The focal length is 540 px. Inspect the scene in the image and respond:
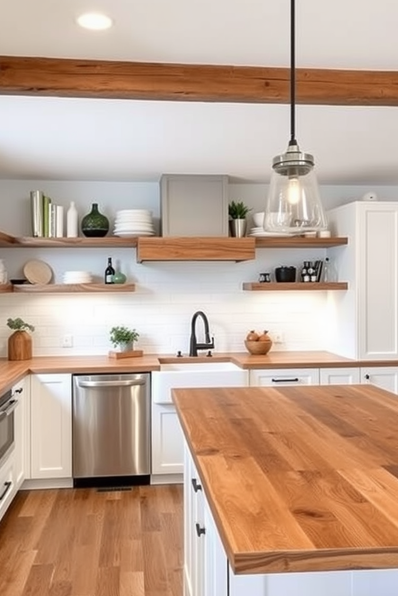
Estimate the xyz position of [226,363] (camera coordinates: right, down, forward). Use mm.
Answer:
(217, 529, 4354)

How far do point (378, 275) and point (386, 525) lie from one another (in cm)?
332

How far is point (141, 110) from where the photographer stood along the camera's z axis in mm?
2923

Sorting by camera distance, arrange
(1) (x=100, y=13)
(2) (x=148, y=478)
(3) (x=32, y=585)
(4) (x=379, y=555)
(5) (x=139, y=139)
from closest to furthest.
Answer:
(4) (x=379, y=555), (1) (x=100, y=13), (3) (x=32, y=585), (5) (x=139, y=139), (2) (x=148, y=478)

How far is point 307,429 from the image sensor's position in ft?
5.92

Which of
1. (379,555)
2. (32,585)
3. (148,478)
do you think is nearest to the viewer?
(379,555)

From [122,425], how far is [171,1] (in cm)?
282

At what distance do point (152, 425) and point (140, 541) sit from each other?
98 centimetres

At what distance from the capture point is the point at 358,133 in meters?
3.41

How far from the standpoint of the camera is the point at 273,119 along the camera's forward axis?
3106mm

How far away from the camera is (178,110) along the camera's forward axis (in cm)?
294

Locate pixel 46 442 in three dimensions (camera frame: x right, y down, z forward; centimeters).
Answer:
(-108, 103, 384)

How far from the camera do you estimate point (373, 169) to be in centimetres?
427

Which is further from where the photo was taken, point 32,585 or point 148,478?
point 148,478

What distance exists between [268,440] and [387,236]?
9.51 feet

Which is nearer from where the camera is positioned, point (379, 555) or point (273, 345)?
point (379, 555)

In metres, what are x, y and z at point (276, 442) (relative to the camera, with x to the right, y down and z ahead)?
(0.24, 0.44, 1.66)

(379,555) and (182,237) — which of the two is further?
(182,237)

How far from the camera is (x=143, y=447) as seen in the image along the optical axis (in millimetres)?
3920

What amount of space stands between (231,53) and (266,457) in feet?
5.79

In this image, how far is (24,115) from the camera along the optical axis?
295cm

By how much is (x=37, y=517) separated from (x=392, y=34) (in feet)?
10.8

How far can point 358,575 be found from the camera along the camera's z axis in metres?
1.39
